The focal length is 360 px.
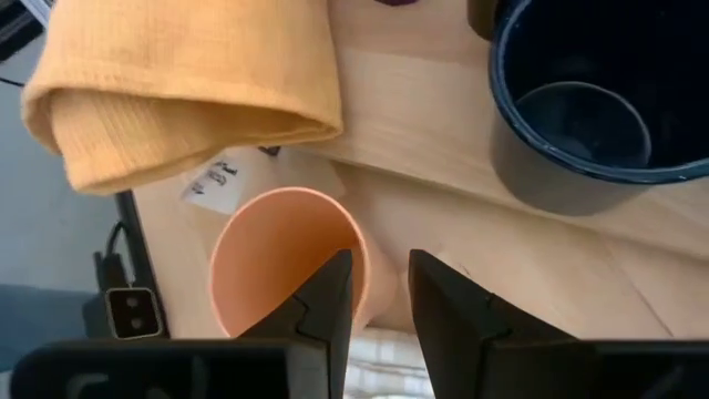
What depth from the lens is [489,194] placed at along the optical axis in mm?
227

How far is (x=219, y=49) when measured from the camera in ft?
0.590

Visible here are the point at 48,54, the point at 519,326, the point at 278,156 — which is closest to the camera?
the point at 519,326

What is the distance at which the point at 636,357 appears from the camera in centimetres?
3.5

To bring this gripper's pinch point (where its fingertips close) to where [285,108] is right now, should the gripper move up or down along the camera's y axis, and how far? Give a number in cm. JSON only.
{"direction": "up", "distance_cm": 7.0}

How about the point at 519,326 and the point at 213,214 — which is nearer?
the point at 519,326

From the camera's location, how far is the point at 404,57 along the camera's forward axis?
0.266 meters

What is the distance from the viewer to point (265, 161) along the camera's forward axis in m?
0.329

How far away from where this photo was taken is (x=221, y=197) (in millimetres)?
230

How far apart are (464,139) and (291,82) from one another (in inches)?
4.66

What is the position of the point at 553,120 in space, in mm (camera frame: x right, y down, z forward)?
(130, -52, 227)

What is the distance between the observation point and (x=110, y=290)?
0.921 feet

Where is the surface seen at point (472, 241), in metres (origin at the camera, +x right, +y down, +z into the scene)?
(0.090, 0.029, 0.263)

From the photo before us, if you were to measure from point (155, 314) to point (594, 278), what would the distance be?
339 mm

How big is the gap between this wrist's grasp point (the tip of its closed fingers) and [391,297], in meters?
0.159

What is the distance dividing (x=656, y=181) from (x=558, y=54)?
106mm

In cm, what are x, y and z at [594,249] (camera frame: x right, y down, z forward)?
(16.6, 3.3, 24.0)

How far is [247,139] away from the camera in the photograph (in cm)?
23.2

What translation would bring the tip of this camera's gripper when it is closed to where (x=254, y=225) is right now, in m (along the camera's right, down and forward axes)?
(-0.058, -0.006, 0.069)

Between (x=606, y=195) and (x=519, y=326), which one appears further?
(x=606, y=195)

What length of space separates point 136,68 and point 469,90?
19.9 cm

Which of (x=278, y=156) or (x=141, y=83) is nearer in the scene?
(x=141, y=83)

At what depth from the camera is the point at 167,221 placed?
34.2 centimetres

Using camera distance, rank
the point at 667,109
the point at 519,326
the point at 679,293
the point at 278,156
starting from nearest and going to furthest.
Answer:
1. the point at 519,326
2. the point at 667,109
3. the point at 679,293
4. the point at 278,156

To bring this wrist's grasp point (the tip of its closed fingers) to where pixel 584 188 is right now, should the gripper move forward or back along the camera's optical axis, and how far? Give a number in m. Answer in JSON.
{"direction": "forward", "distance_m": 0.053}

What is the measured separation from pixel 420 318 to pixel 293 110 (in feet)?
0.469

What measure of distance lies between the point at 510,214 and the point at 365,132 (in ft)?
0.399
